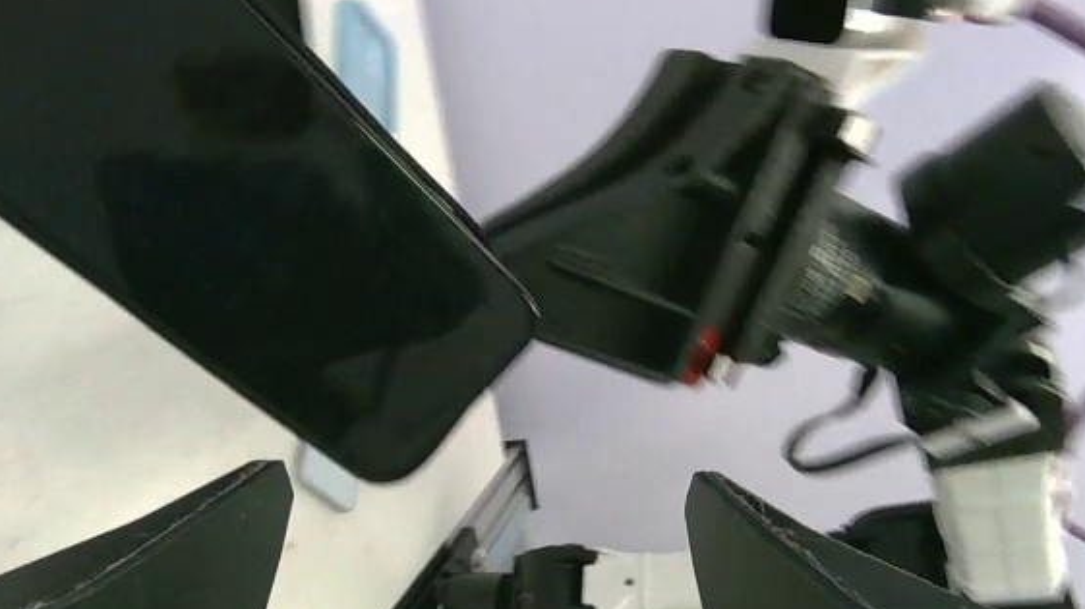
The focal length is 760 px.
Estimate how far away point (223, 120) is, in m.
0.173
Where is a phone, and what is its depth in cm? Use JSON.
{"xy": [109, 87], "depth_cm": 16.1}
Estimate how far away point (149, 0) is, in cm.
15.9
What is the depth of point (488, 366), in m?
0.218
